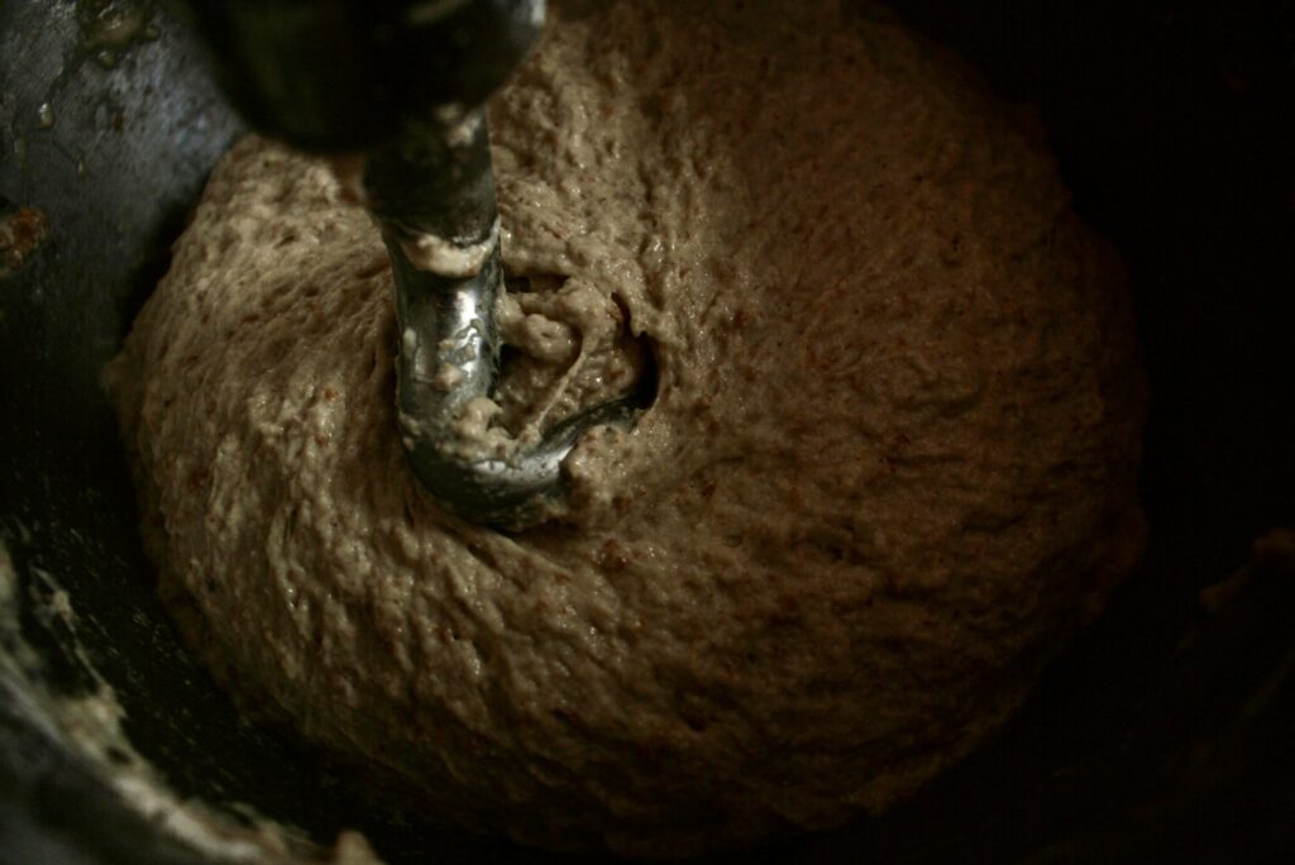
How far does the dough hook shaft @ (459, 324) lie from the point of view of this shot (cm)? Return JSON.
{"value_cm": 32.0}
